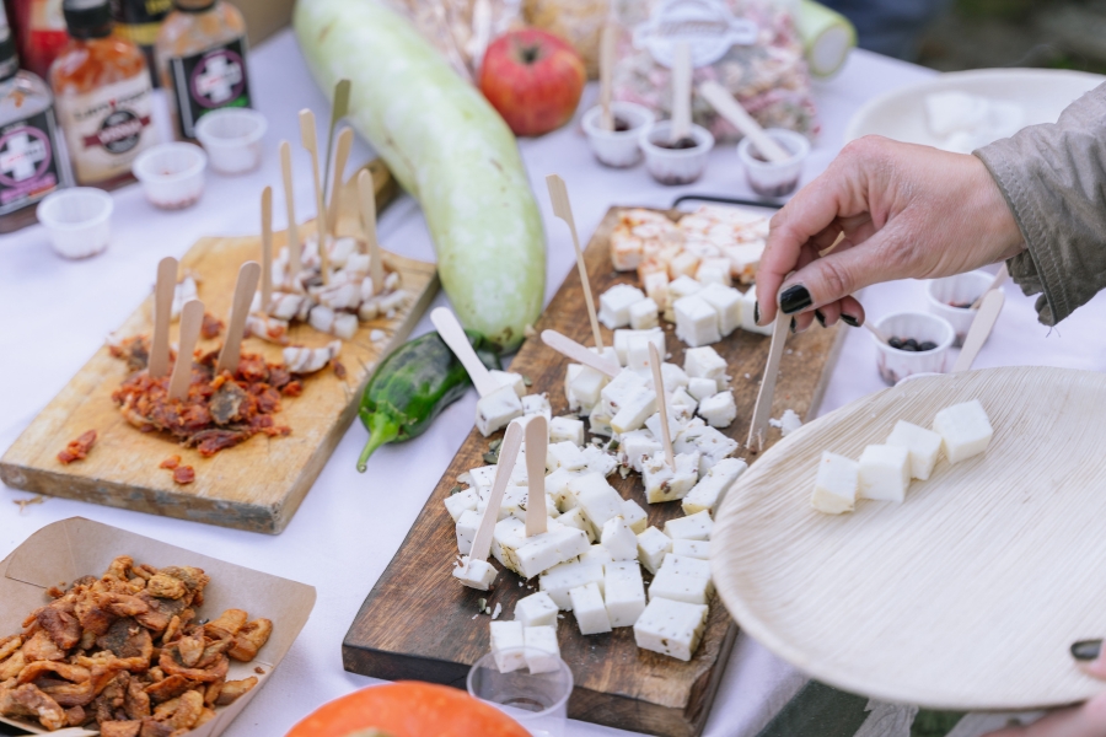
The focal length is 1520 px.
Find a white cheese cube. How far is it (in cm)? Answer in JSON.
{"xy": [671, 628], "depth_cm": 70.2}
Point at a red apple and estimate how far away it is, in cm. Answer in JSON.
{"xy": [532, 80], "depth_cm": 112.6}
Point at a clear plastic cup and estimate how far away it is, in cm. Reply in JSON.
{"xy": [78, 220], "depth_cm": 102.6}
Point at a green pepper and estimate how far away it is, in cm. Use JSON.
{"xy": [414, 388], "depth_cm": 84.5}
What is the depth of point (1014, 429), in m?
0.748
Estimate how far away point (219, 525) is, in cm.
81.3
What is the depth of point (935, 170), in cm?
77.1
